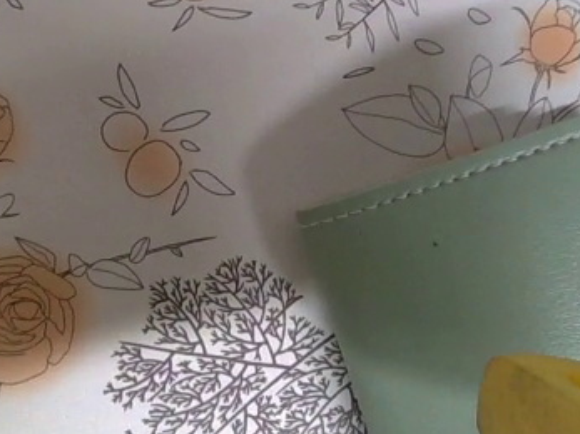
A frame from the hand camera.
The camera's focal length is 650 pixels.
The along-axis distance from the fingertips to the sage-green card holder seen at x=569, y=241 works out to 3 cm.
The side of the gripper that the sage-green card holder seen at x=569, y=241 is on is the right.
